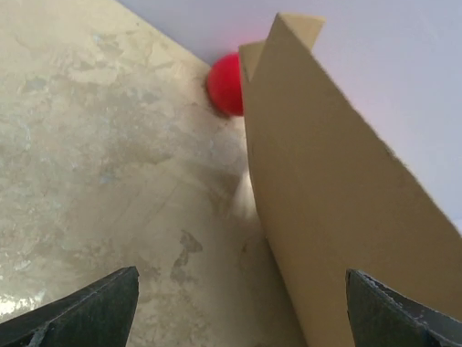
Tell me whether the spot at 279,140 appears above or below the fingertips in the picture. Above.
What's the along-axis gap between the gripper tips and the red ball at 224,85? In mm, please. Approximately 320 millimeters.
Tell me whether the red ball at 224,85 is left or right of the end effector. Left.
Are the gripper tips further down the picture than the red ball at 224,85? Yes.
